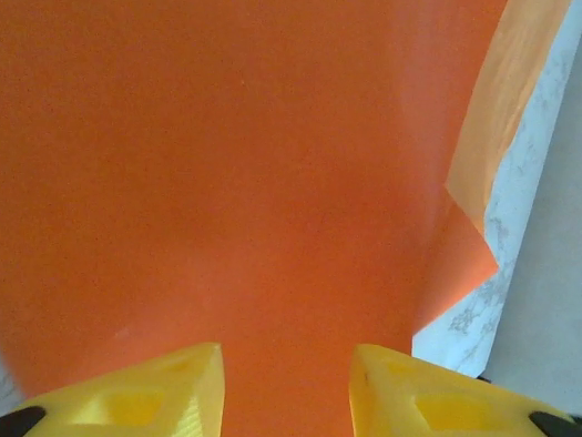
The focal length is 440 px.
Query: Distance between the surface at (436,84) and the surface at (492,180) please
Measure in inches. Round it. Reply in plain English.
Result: Straight-line distance, the surface at (436,84) to the surface at (492,180): 6 in.
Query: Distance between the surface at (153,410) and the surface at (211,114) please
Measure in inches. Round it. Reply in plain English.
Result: Straight-line distance, the surface at (153,410) to the surface at (211,114): 3 in.
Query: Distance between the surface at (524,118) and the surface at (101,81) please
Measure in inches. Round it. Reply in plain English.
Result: Straight-line distance, the surface at (524,118) to the surface at (101,81): 15 in.
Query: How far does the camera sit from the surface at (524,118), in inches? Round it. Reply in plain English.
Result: The estimated depth of the surface at (524,118) from the camera is 15 in.
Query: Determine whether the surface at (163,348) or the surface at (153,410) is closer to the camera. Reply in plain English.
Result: When the surface at (163,348) and the surface at (153,410) are compared by distance to the camera, the closer is the surface at (153,410).
